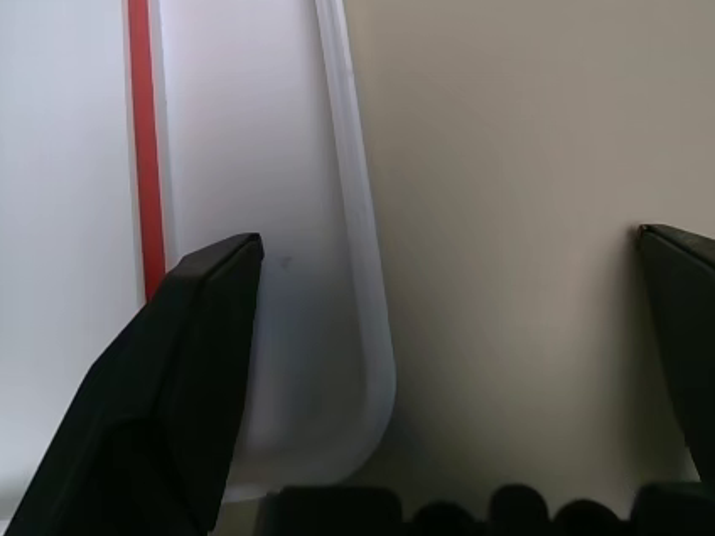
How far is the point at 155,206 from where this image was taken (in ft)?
0.417

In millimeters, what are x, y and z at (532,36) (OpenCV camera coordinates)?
(34, -45, 123)

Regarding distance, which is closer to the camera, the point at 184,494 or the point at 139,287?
the point at 184,494

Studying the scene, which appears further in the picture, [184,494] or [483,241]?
[483,241]

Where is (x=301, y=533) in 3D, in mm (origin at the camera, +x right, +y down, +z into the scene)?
(-5, 25, 65)

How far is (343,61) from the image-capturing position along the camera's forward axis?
12.6cm

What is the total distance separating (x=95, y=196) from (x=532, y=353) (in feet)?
0.280

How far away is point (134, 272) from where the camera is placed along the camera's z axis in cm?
12.5

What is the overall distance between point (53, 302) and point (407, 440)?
2.72 inches

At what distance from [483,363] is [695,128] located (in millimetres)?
59

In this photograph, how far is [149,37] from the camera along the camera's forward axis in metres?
0.132

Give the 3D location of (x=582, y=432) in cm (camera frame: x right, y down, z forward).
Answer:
(3.8, 2.8, 11.1)

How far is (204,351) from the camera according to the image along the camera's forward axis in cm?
9.4

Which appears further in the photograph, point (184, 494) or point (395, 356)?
point (395, 356)

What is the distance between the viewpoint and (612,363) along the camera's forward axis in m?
0.113

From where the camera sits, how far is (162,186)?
0.420 ft

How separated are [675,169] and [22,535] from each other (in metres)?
0.112

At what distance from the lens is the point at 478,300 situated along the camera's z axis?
0.116 m

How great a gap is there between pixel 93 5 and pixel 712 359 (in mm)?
129

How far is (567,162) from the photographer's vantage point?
11.9 cm

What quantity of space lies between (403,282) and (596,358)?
0.036m
